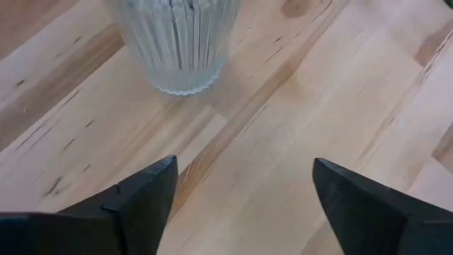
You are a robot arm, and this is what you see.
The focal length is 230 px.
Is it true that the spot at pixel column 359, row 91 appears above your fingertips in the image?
yes
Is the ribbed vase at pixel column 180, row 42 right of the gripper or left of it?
left
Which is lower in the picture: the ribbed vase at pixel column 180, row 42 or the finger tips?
the finger tips
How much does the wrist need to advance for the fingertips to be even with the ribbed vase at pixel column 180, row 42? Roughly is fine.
2cm
